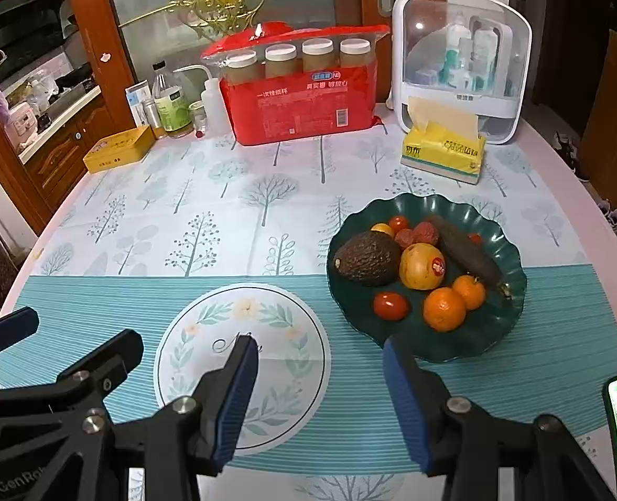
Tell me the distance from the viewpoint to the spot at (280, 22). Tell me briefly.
It's about 45.5 centimetres away.
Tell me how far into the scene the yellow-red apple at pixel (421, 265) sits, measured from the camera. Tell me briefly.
Somewhere near 31.0 centimetres.
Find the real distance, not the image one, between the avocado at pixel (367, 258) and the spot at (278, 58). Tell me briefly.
It comes to 38.1 centimetres.
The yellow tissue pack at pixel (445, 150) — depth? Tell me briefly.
It's 45.3 centimetres away.
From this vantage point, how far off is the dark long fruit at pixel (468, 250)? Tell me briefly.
The depth is 31.6 centimetres.
